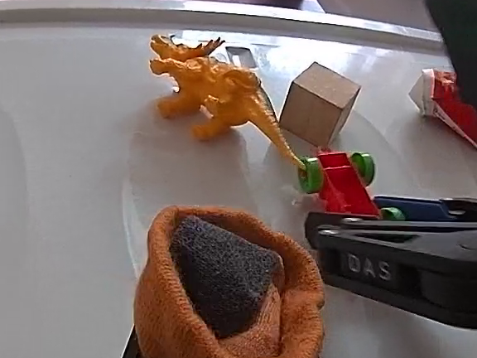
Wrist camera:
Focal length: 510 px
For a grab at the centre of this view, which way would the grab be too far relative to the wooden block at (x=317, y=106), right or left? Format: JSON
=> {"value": "left"}
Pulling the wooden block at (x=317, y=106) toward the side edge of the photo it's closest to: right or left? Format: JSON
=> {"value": "right"}
